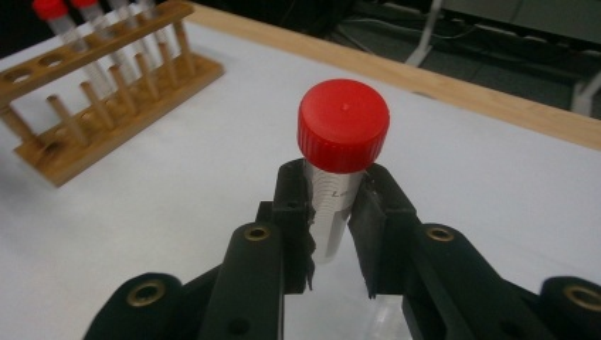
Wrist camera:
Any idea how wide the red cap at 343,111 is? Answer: 19 millimetres
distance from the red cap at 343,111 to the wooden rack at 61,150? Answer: 348 millimetres
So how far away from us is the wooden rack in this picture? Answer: 308 millimetres
